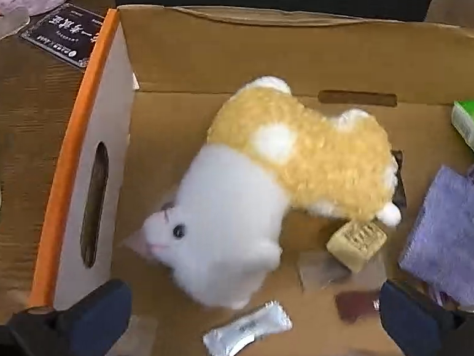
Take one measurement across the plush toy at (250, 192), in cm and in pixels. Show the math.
True span ≈ 13.4 cm
Edges: (147, 248), (378, 124)
Span in the image = √((378 − 147)² + (248 − 124)²) = 262 px
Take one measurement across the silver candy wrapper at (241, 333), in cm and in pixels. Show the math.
True span ≈ 4.4 cm
Edges: (208, 350), (286, 312)
Span in the image = √((286 − 208)² + (350 − 312)²) = 87 px
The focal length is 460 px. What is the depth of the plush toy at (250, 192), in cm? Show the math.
Depth = focal length × true span / span in the image = 460 × 13.4 / 262 = 23.5 cm
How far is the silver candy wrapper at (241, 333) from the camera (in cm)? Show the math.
Depth = focal length × true span / span in the image = 460 × 4.4 / 87 = 23.3 cm
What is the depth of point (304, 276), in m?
0.238
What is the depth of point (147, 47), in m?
0.279
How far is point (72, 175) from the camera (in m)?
0.193
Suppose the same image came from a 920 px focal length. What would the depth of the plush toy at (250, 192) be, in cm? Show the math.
Depth = focal length × true span / span in the image = 920 × 13.4 / 262 = 47.1 cm
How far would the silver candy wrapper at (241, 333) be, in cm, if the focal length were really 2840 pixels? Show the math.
Depth = focal length × true span / span in the image = 2840 × 4.4 / 87 = 143.6 cm
